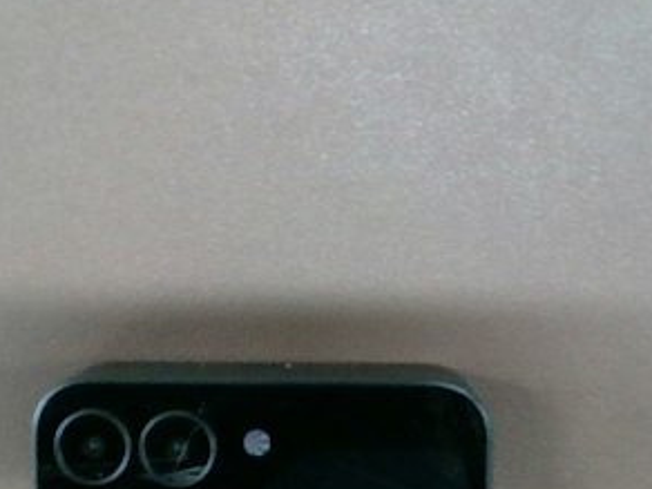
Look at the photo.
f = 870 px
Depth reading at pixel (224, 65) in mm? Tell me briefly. Roughly 145 mm from the viewpoint.
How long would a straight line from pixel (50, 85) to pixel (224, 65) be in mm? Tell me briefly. Straight line: 30 mm.
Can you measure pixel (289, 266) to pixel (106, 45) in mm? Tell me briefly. About 48 mm.
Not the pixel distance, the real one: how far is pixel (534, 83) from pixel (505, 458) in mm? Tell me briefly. I'd say 62 mm.
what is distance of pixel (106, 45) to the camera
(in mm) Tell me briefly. 146 mm.
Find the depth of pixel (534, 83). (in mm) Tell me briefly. Looks like 142 mm.
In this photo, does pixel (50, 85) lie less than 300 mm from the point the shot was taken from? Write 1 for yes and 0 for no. 1
